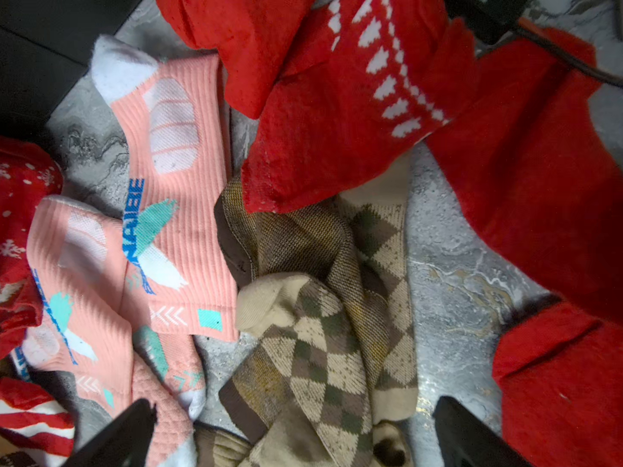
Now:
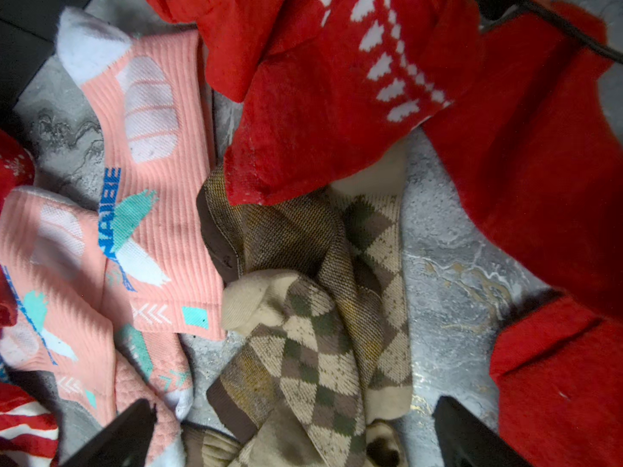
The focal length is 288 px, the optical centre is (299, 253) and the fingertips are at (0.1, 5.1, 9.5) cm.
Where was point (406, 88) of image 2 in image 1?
[409, 107]
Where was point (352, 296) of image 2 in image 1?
[359, 299]
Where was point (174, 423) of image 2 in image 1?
[187, 423]
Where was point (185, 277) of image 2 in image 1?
[201, 280]
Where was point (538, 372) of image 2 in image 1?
[539, 374]
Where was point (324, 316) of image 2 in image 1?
[333, 317]
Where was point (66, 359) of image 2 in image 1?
[86, 359]
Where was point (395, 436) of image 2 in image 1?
[402, 437]
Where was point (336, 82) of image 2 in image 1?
[345, 101]
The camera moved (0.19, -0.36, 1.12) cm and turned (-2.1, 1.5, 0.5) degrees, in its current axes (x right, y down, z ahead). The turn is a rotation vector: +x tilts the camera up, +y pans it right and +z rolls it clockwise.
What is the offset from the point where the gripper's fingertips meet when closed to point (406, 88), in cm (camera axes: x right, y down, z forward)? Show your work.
Match in image 1: (409, 107)
Lens distortion: small
Corrected for the turn = (409, 107) rotated by (2.1, -1.5, -0.5) degrees = (401, 94)
Shift in y = 94 - 88 = 6 px, too small to triangulate
Estimated depth ~ 12.8 cm
Right of the camera ~ 4.8 cm
Down from the camera ~ -6.8 cm
From the fingertips = (right, down, depth) - fingertips = (4.8, -6.8, 12.8) - (0.1, 5.1, 9.5) = (4.7, -11.9, 3.3) cm
Would closing now pinch that exact spot? no
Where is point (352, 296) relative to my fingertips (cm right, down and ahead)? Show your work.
Match in image 1: (359, 299)
Lens distortion: small
Corrected for the turn = (359, 299) rotated by (2.1, -1.5, -0.5) degrees = (351, 288)
Shift in y = 288 - 296 = -8 px, too small to triangulate
Estimated depth ~ 15.3 cm
Right of the camera = (x - centre x) * depth / focal length = (352 - 299) * 15.3 / 288 = 2.8 cm
Down from the camera = (y - centre y) * depth / focal length = (296 - 253) * 15.3 / 288 = 2.3 cm
From the fingertips = (right, down, depth) - fingertips = (2.8, 2.3, 15.3) - (0.1, 5.1, 9.5) = (2.7, -2.8, 5.8) cm
Would closing now pinch that exact spot? no
